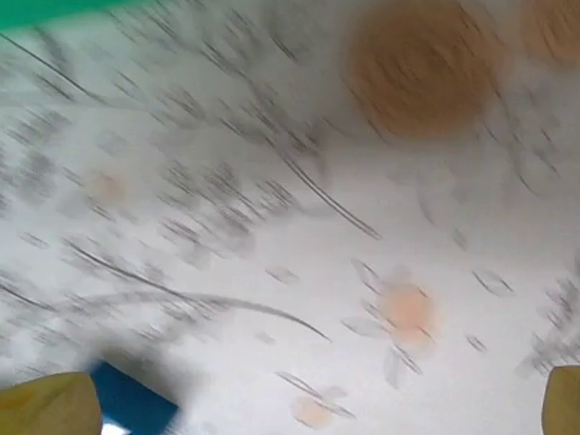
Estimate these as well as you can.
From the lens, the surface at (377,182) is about 0.151 meters away.
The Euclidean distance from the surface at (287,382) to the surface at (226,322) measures 0.025 meters.
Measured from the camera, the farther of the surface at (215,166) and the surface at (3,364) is the surface at (3,364).
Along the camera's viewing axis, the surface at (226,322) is 0.166 meters out.
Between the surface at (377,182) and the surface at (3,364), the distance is 0.131 meters.
